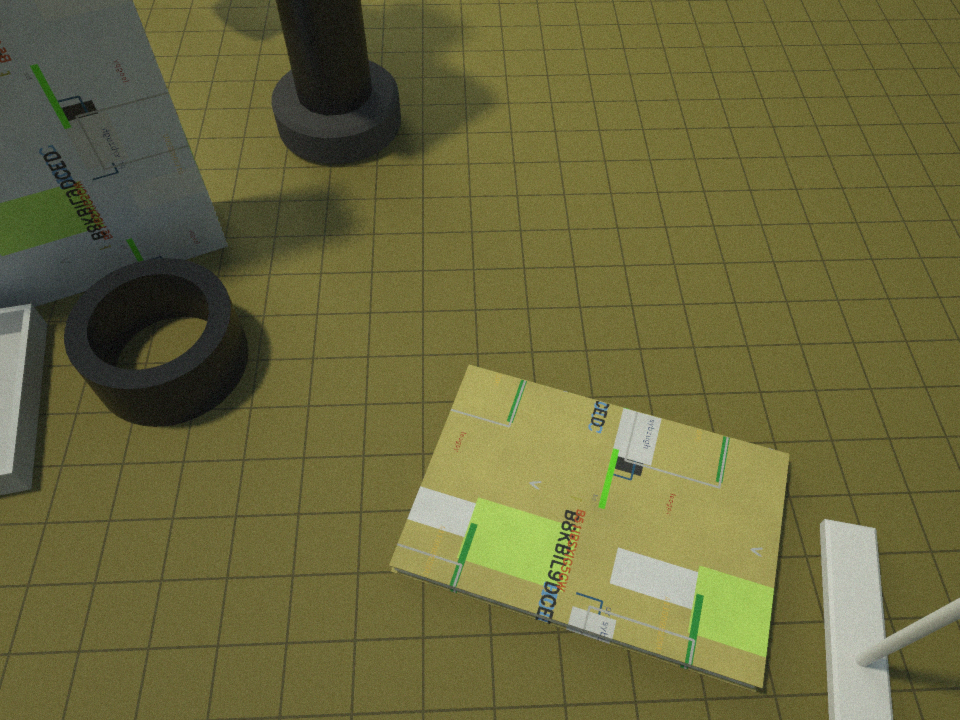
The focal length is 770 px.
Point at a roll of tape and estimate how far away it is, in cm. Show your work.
Pixel: (141, 308)
Edge pixels: (119, 268), (194, 418)
Size in the image = √((194 - 119)² + (418 - 268)²) = 168 px
Physical size ≈ 11.4 cm
Depth = focal length × physical size / size in the image = 770 × 11.4 / 168 = 52.2 cm
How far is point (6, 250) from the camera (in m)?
0.511
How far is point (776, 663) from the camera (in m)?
0.428
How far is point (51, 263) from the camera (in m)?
0.535
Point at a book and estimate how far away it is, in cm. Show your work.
Pixel: (603, 524)
Edge pixels: (431, 460), (775, 574)
Size in the image = √((775 - 431)² + (574 - 460)²) = 362 px
Physical size ≈ 21.3 cm
Depth = focal length × physical size / size in the image = 770 × 21.3 / 362 = 45.3 cm
